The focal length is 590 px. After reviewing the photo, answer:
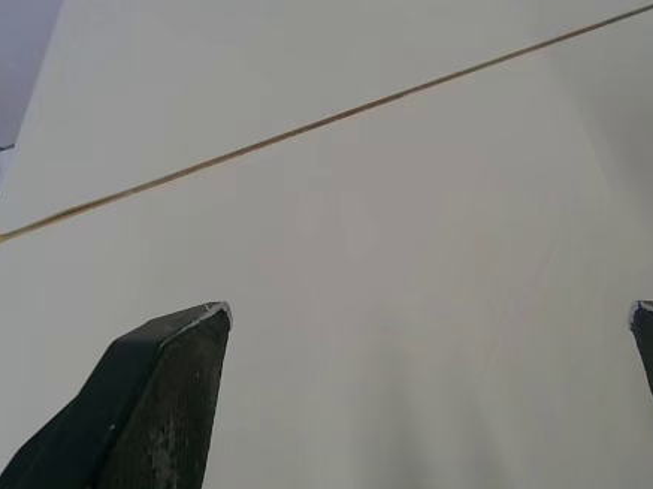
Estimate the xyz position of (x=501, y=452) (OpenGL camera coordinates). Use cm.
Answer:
(5.1, -6.1, -16.5)

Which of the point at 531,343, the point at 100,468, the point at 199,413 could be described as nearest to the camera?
the point at 100,468

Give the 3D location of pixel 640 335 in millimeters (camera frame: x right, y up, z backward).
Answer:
(54, -16, -95)

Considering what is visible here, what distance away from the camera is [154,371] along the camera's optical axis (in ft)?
0.23

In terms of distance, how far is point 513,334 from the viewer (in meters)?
0.19

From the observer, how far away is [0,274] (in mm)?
315

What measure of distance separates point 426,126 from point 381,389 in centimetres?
12.6

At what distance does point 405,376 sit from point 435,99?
139 mm

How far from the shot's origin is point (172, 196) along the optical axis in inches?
11.73

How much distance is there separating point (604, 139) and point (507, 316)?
0.09 metres

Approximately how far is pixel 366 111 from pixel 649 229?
14.2cm

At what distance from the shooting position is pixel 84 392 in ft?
0.23

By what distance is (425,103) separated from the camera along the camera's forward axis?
0.891 ft

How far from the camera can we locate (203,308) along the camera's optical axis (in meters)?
0.10

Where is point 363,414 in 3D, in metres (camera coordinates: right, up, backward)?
(0.012, -0.055, -0.188)

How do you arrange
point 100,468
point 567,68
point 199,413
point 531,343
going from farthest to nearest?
point 567,68 > point 531,343 > point 199,413 > point 100,468

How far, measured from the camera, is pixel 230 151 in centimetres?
29.8

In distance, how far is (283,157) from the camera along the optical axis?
0.28 meters

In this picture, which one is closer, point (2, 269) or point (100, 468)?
point (100, 468)

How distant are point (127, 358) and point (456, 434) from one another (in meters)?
0.13

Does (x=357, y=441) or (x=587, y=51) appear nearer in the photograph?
(x=357, y=441)

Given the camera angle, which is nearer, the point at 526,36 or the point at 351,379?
the point at 351,379

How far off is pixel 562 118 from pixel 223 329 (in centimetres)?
19.0
